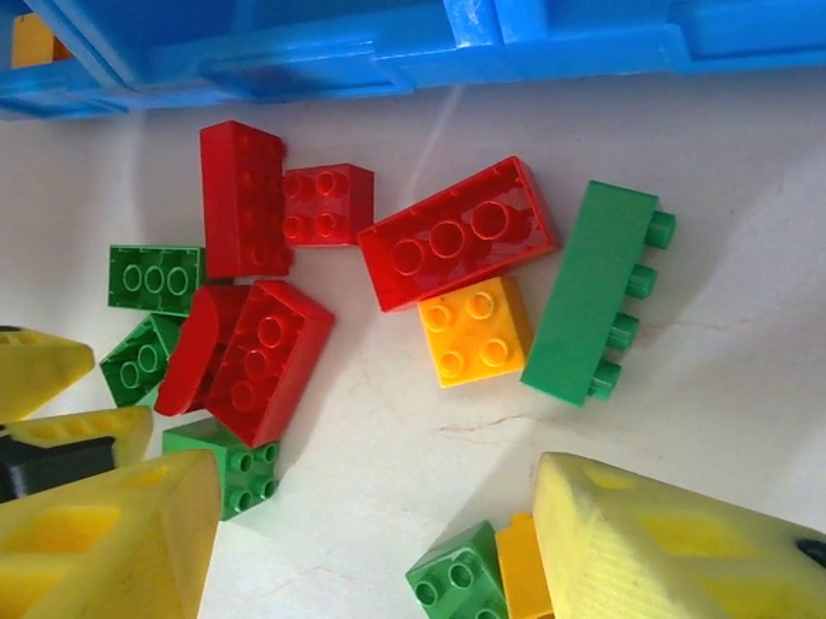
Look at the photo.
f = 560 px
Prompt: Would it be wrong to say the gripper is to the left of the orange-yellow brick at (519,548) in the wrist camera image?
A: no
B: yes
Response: A: no

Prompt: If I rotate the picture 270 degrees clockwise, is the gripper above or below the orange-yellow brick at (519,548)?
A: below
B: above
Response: A: below

